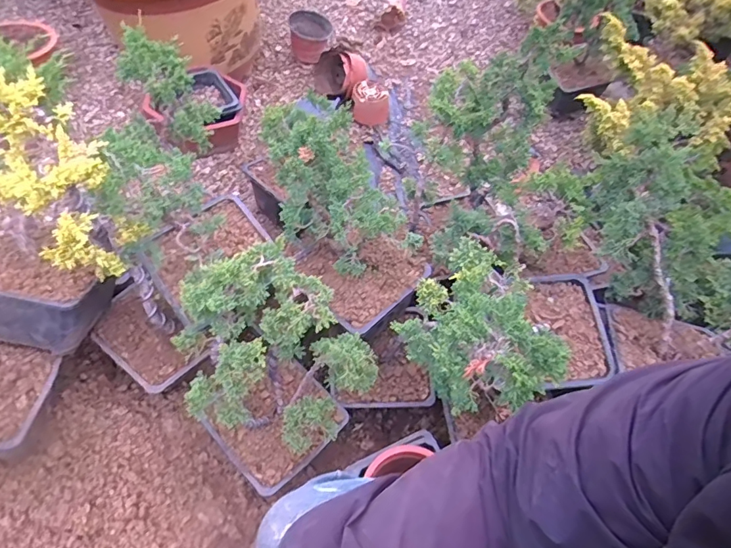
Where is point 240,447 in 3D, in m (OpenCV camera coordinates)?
(-0.182, 0.253, 0.704)

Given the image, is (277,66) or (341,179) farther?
(277,66)

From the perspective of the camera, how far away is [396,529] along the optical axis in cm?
32.7

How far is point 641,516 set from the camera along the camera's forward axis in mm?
253

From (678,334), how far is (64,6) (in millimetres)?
1840

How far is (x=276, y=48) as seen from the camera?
5.078 feet

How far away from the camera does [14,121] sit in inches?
16.90

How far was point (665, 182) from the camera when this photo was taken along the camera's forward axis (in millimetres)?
668

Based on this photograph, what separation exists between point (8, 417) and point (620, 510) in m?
0.71

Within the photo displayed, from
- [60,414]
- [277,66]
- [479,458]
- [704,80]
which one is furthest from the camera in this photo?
[277,66]

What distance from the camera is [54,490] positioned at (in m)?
0.67

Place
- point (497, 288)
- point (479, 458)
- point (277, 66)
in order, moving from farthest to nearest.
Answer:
point (277, 66), point (497, 288), point (479, 458)

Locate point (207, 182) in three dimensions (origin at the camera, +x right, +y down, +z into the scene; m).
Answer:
(-0.386, -0.225, 1.153)

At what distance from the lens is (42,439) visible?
71.3cm

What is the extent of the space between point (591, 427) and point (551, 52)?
60.0 cm

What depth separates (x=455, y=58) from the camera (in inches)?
62.29

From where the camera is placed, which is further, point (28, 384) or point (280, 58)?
point (280, 58)

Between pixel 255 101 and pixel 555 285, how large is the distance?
3.315 feet

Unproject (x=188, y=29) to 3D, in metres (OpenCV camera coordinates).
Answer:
(-0.444, -0.615, 1.174)

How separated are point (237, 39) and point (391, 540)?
50.18 inches

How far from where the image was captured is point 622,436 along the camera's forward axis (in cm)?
26.4

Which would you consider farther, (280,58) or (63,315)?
(280,58)

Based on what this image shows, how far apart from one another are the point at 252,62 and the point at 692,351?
1.38 meters
